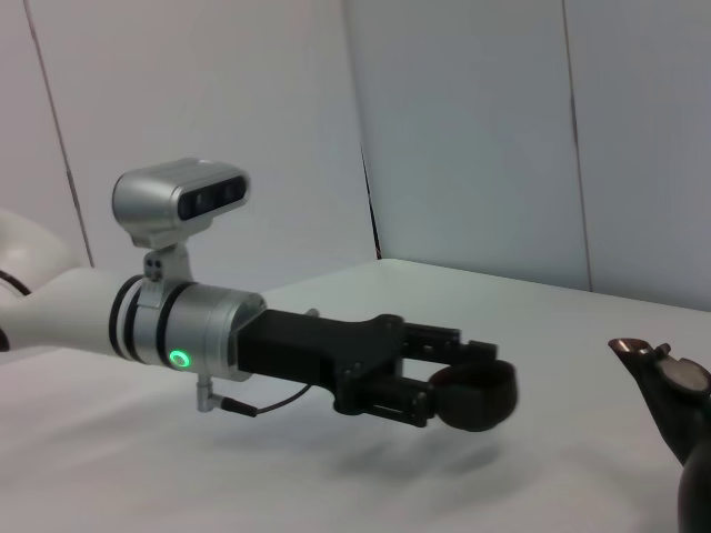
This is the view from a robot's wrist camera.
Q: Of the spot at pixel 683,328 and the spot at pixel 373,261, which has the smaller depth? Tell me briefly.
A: The spot at pixel 683,328 is the nearer one.
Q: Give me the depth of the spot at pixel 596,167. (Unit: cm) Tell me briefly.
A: 68.1 cm, roughly.
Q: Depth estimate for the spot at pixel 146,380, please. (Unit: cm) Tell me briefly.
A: Roughly 64.9 cm.
